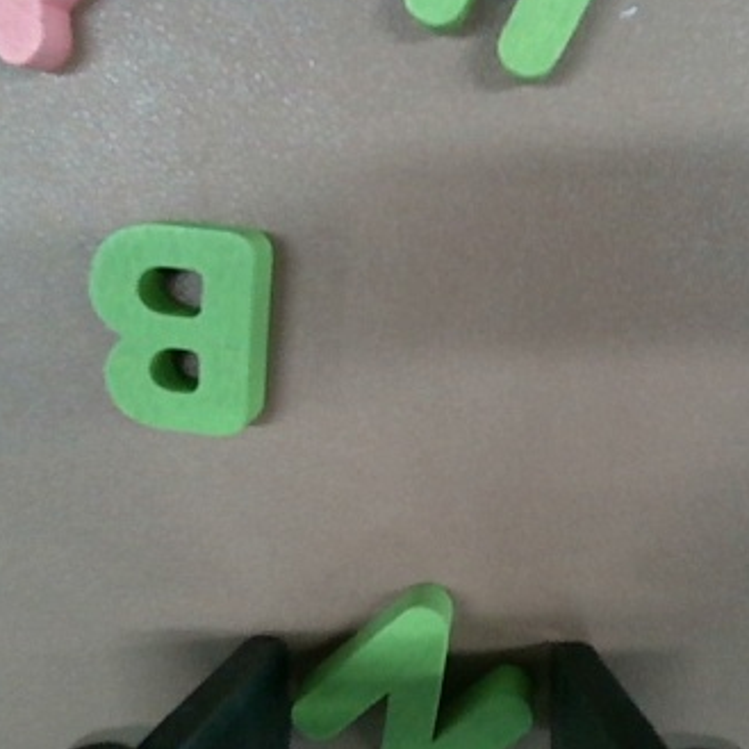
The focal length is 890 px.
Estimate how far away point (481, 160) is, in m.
0.132
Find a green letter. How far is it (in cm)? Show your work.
Location: (160, 331)
Edges: (173, 430), (184, 225)
Span in pixels = √((184 − 173)² + (430 − 225)²) = 205 px
Real span ≈ 3.1 cm
Distance from the camera = focal length × real span ÷ span in pixels = 890 × 3.1 ÷ 205 = 13.5 cm
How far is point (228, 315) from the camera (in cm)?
13.0
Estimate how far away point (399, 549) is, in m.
0.148
